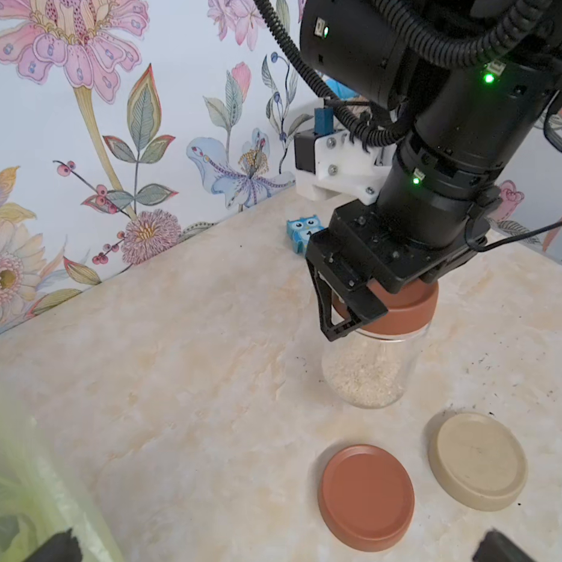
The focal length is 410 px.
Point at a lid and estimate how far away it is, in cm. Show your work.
Position in the image: (367, 489)
Opposite edges: (320, 486), (413, 509)
Size in pixels = sqrt((413 - 320)**2 + (509 - 486)**2) = 96 px
Real size ~ 8.0 cm
Distance from the camera = focal length * real size / size in pixels = 410 * 8.0 / 96 = 34.2 cm
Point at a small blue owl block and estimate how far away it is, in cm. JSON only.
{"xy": [295, 225], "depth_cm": 59.6}
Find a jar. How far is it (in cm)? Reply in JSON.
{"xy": [379, 358], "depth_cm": 33.0}
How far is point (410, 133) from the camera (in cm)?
21.9
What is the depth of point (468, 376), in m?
0.447
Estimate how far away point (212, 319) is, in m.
0.504
